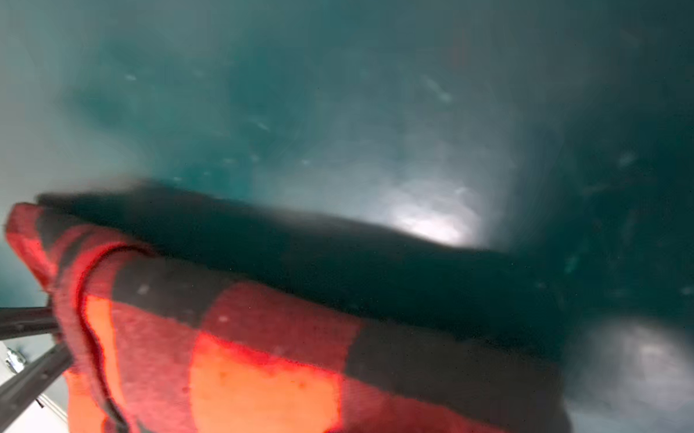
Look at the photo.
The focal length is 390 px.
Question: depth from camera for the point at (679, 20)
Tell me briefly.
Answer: The z-distance from the camera to the point at (679, 20) is 5.0 cm.

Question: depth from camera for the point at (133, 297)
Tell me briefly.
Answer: The z-distance from the camera to the point at (133, 297) is 11.1 cm.

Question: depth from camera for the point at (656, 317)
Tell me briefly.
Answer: The z-distance from the camera to the point at (656, 317) is 6.5 cm.

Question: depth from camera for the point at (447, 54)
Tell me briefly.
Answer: The z-distance from the camera to the point at (447, 54) is 6.5 cm.

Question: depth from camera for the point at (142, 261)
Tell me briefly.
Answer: The z-distance from the camera to the point at (142, 261) is 12.0 cm.

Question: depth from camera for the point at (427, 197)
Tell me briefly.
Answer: The z-distance from the camera to the point at (427, 197) is 7.8 cm.

